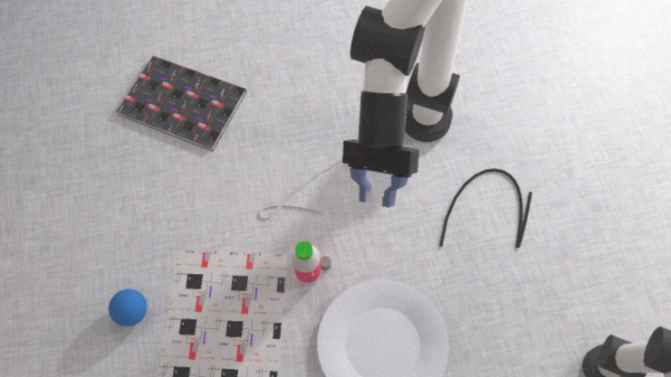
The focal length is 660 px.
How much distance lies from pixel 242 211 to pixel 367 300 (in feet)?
0.988

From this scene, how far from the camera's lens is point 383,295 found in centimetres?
120.9

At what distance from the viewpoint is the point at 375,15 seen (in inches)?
35.30

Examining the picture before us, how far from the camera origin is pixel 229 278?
123.9 centimetres

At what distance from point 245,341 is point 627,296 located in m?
0.694

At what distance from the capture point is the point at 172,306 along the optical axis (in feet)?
4.000

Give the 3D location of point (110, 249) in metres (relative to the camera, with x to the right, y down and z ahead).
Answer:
(-0.430, 0.118, 1.268)

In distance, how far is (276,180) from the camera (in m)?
1.323

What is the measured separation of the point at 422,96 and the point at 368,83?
0.331m

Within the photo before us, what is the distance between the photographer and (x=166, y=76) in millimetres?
1416

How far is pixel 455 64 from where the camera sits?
4.687 feet

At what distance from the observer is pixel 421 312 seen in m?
1.194

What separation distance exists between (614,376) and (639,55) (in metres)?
0.705

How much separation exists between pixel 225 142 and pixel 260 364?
457 mm

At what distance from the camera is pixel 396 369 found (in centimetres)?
116.1

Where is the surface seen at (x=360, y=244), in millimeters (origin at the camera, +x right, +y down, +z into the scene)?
(48, 106, 1263)

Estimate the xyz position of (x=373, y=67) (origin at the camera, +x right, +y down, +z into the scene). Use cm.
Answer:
(5.2, -16.7, 91.1)

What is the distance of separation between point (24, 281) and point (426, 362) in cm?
76.0
